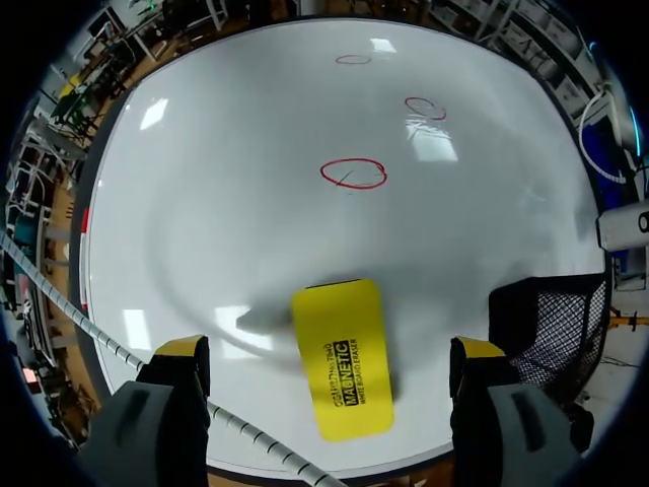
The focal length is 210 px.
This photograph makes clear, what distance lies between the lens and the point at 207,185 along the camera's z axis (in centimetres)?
14.9

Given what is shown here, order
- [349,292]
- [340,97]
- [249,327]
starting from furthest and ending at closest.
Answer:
[340,97] > [249,327] > [349,292]

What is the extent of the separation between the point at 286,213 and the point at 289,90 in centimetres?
12.7

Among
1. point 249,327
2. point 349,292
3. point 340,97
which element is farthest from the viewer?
point 340,97

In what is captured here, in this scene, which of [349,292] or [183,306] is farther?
[183,306]

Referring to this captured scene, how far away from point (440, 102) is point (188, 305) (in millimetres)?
299

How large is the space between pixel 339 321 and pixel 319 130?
0.142 metres

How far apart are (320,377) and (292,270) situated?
2.80 inches

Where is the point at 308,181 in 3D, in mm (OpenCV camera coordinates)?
(-15, -48, 148)

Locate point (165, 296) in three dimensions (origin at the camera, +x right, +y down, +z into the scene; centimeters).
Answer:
(-13.7, 4.1, 13.7)

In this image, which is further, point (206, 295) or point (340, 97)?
point (340, 97)

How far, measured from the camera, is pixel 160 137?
15.8cm

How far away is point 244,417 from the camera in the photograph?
12.5cm

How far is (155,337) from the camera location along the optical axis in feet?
0.434

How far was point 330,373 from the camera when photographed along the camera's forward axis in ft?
0.351

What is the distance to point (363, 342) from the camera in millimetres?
109

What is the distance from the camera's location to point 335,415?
10.3 centimetres

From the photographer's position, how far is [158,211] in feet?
0.481

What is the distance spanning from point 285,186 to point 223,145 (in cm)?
7.4

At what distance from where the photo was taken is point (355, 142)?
6.01 inches

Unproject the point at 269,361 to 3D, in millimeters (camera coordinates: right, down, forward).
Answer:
(-43, 80, 132)

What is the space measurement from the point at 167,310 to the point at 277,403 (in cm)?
11.6
